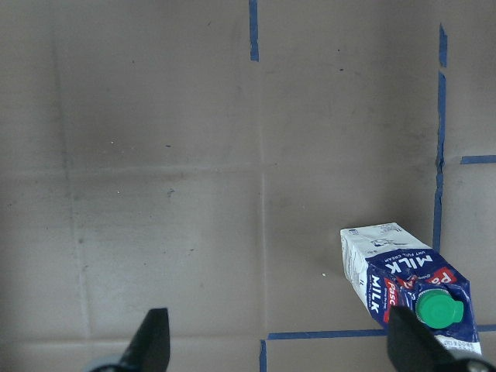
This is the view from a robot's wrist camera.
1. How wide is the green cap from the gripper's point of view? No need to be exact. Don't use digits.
four centimetres
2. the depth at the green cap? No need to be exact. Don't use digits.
thirty centimetres
